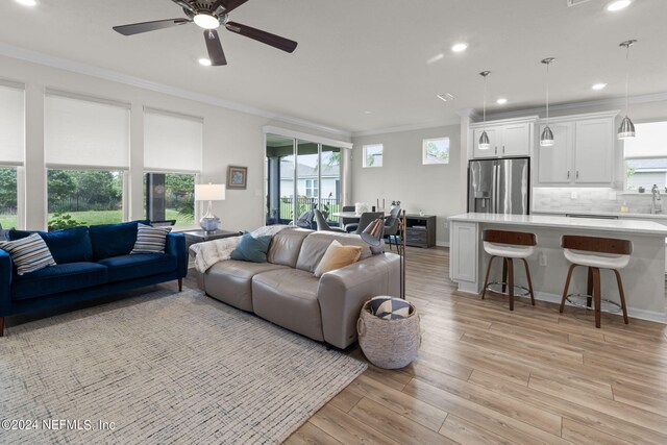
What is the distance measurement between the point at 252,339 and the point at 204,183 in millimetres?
3333

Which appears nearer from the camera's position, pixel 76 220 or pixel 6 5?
pixel 6 5

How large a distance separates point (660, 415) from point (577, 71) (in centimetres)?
400

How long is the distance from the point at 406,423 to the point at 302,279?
149 centimetres

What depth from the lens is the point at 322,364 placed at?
242cm

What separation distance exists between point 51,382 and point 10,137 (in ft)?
9.91

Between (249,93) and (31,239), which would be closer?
(31,239)

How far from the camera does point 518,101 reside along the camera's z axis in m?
5.61

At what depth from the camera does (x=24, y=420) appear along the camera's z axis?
5.90ft

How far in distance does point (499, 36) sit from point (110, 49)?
408cm

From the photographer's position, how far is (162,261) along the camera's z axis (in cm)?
392

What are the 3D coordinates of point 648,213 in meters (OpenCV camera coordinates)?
(5.04, -0.15, 5.25)

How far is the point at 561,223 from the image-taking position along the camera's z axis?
3.51m

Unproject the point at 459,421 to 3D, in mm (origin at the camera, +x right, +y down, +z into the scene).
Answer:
(697, 1105, 1824)

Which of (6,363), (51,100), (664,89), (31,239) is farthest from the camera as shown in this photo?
(664,89)

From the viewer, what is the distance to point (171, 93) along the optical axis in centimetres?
490

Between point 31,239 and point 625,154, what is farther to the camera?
point 625,154

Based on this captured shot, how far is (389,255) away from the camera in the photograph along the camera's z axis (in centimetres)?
327

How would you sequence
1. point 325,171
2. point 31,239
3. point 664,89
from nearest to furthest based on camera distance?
point 31,239 < point 664,89 < point 325,171

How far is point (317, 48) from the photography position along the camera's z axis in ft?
11.6

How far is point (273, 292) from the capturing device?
294 cm

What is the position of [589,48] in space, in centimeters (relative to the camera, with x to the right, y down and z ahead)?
(273, -186, 351)

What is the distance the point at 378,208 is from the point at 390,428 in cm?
668
